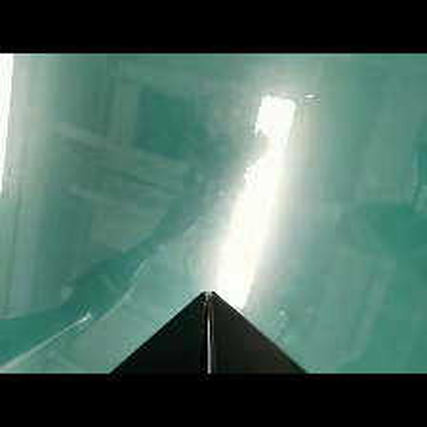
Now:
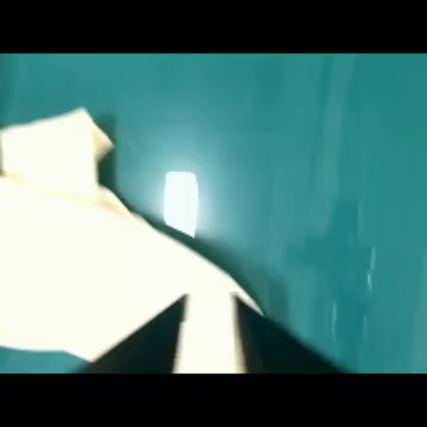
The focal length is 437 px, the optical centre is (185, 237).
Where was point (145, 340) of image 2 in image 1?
on the gripper
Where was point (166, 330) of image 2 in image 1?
on the gripper
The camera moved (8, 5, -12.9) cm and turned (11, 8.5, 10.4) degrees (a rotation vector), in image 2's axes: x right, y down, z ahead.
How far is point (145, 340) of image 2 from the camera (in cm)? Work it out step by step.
In image 1: it moves with the camera, so can't triangulate
Depth ≈ 12.5 cm
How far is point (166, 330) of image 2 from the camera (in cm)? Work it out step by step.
In image 1: it moves with the camera, so can't triangulate
Depth ≈ 13.3 cm
